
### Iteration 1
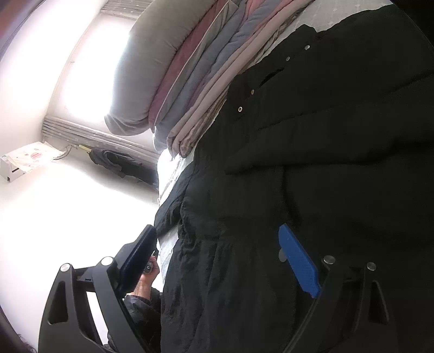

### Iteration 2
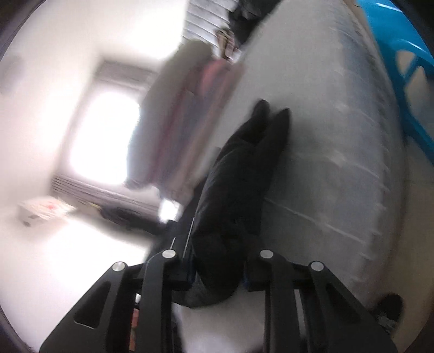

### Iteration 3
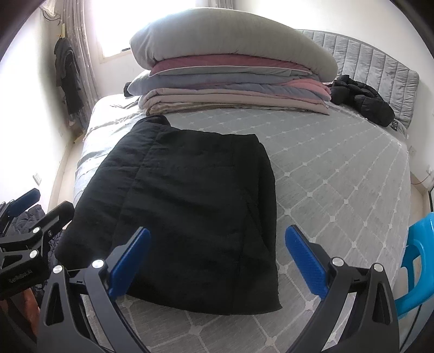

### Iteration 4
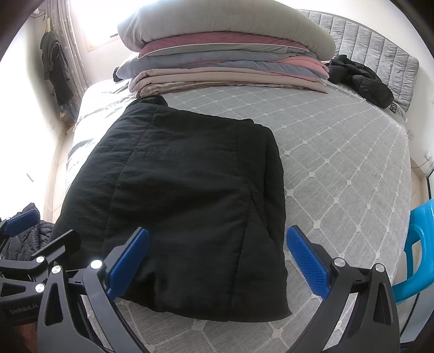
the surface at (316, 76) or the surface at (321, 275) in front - the surface at (321, 275)
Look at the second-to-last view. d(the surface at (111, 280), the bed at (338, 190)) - 397 mm
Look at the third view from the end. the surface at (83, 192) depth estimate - 2005 mm
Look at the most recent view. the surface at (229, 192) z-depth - 190 mm
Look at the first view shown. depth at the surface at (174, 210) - 405 mm
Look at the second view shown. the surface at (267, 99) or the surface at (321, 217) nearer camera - the surface at (321, 217)
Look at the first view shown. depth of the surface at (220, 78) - 459 mm
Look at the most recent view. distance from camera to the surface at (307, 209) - 239 mm
